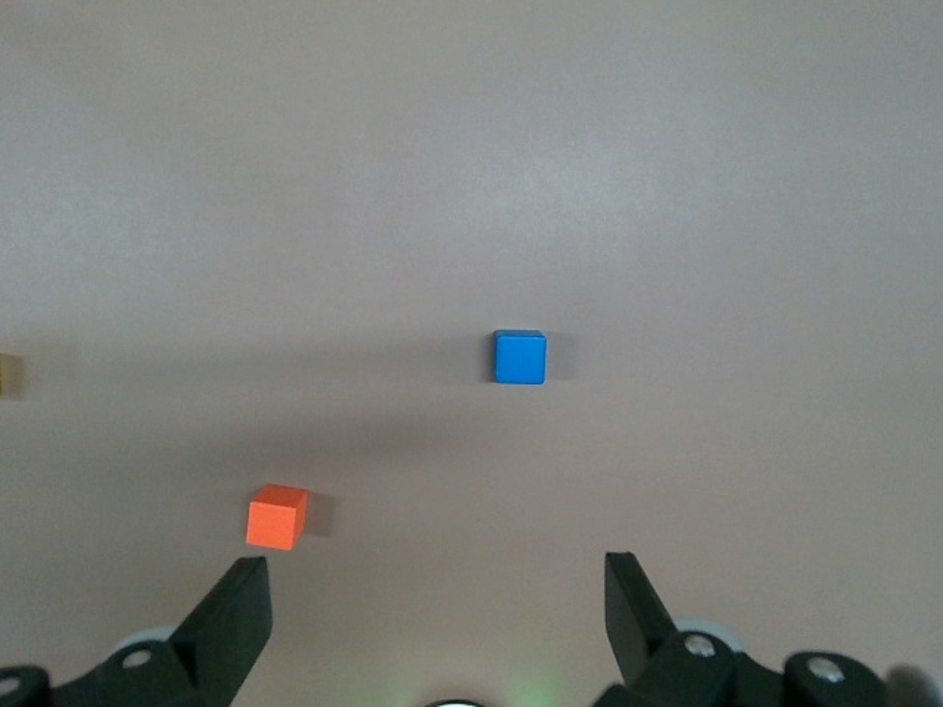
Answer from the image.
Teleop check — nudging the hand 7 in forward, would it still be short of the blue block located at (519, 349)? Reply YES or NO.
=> YES
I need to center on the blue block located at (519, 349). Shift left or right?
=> My answer: right.
